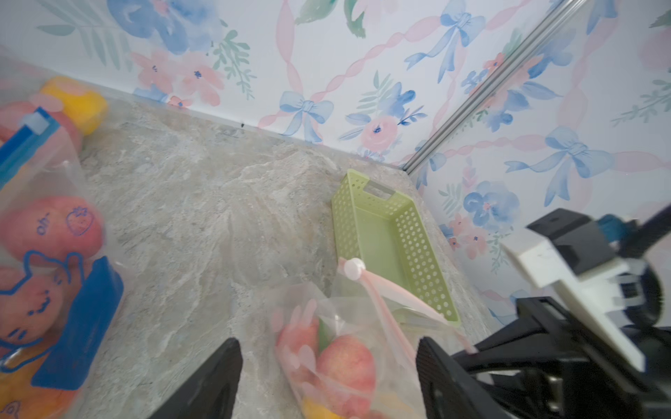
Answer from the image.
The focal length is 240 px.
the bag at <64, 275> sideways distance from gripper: 19.9 cm to the left
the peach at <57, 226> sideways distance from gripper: 20.4 cm to the left
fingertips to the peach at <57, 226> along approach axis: 9.0 cm
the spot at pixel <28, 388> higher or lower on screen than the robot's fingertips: lower
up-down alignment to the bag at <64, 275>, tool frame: 3.0 cm down
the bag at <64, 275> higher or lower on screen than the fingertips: higher
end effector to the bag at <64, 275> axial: 7.4 cm
